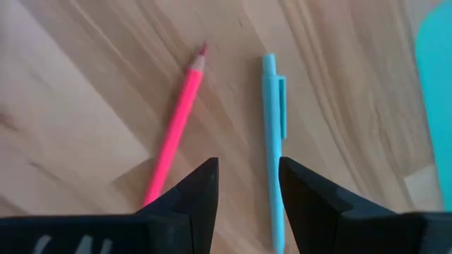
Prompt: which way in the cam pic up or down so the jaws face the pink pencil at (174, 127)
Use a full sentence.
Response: Per the wrist feed, pointing the jaws at the pink pencil at (174, 127) needs a move up.

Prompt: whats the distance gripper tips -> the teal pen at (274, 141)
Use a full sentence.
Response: The Euclidean distance from the gripper fingertips to the teal pen at (274, 141) is 35 millimeters.

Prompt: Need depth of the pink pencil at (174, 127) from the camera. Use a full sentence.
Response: Along the camera's viewing axis, the pink pencil at (174, 127) is 130 millimeters out.

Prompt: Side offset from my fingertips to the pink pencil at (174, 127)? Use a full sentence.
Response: Relative to the jaws, the side-to-side position of the pink pencil at (174, 127) is 43 millimeters to the left.

